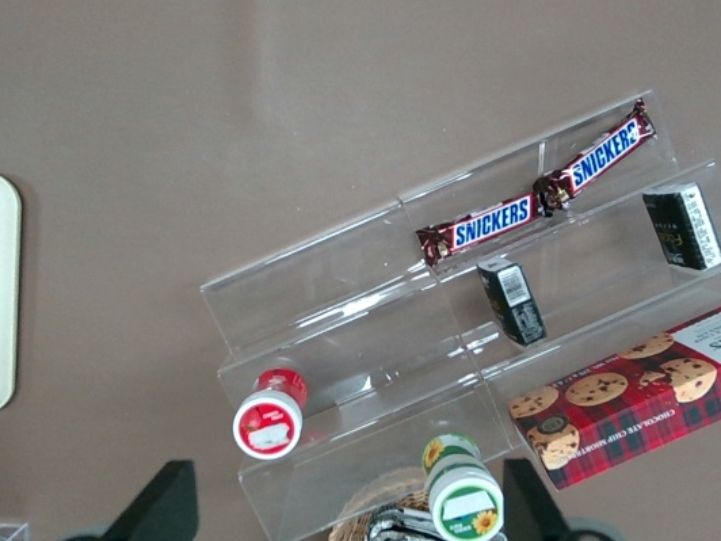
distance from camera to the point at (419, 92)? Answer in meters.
Its depth is about 0.557 m.
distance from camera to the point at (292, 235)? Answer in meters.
Its depth is about 0.572 m.
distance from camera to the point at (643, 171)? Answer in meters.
Its depth is about 0.561 m.
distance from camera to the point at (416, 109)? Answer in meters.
Its depth is about 0.559 m.
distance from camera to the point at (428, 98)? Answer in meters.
Its depth is about 0.558 m.
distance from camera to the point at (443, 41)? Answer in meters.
Its depth is about 0.551 m.
